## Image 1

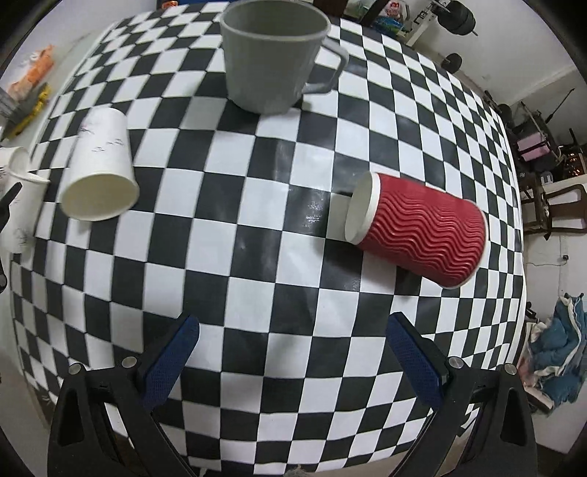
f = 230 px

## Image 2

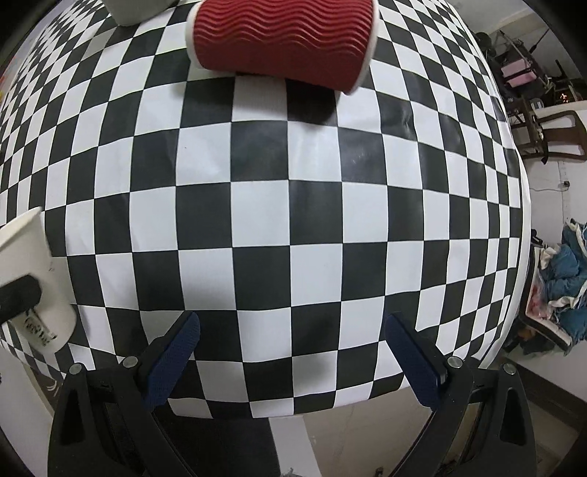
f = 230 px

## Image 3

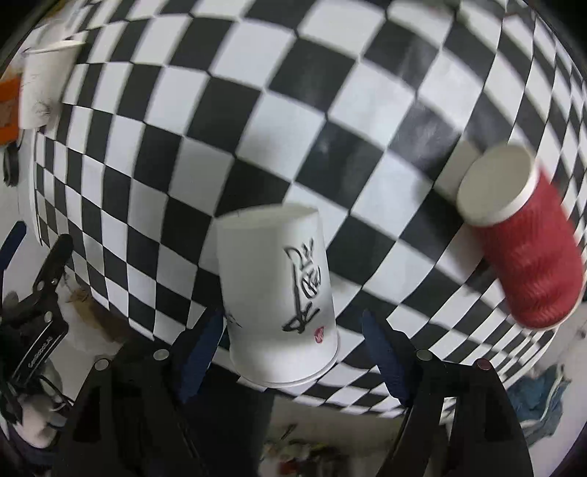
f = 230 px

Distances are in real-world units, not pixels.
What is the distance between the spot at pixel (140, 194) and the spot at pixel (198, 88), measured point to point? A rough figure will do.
9 centimeters

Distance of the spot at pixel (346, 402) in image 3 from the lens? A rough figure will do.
25 centimeters

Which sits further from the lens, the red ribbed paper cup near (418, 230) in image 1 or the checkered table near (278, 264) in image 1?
the checkered table

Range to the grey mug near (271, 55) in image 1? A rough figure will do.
11 centimeters

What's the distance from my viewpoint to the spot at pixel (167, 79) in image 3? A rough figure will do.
10 centimeters

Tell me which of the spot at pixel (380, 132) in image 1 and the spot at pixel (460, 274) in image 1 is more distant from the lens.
the spot at pixel (380, 132) in image 1

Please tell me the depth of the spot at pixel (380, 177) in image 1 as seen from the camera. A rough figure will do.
15 centimeters

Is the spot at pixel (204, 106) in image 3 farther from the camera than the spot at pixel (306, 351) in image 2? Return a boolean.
false

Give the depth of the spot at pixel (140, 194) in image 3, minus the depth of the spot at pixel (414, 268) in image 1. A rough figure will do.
-3 centimeters

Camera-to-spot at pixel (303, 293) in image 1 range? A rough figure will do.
19 centimeters

